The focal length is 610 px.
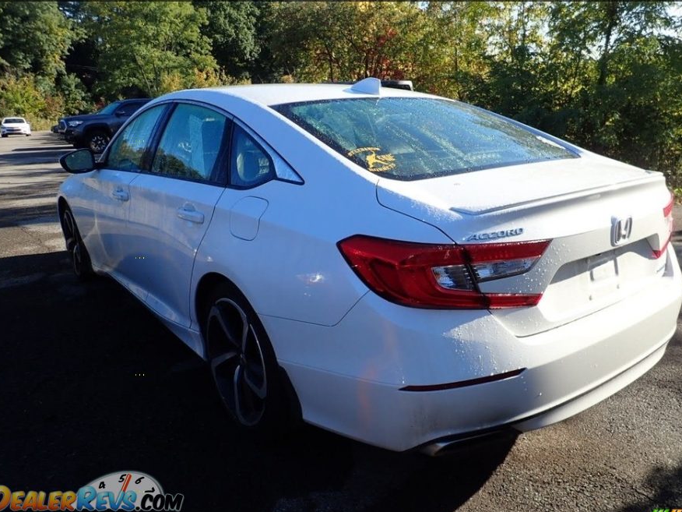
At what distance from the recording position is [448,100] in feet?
12.1

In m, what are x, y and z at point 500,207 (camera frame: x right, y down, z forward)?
(0.54, -0.16, 2.05)

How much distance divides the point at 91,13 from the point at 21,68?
25999 millimetres

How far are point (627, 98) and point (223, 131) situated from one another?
869 centimetres

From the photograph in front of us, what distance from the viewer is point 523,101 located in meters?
10.8

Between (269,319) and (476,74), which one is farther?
(476,74)

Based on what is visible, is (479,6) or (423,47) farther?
(423,47)

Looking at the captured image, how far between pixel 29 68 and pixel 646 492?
58.8 m

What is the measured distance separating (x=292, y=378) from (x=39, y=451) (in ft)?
4.26

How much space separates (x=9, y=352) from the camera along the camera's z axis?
12.8 ft

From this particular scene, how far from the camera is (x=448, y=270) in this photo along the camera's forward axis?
1969 mm

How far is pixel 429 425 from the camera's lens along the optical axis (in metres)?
2.01

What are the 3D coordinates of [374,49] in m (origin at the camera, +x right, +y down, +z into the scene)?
(1.01, -6.14, 18.31)

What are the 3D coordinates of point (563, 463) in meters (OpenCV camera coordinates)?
(0.95, 0.88, 2.58)

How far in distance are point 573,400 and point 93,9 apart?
98.8ft

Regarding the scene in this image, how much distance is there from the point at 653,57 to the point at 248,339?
9.68 m

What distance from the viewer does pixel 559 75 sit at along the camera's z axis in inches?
421

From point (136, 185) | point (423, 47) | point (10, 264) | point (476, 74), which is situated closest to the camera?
point (136, 185)

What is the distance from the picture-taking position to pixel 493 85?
11.0m

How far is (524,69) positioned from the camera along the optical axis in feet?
35.5

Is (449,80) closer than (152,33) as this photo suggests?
Yes

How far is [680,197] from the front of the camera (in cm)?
875

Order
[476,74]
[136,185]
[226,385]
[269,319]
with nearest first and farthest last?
[269,319]
[226,385]
[136,185]
[476,74]
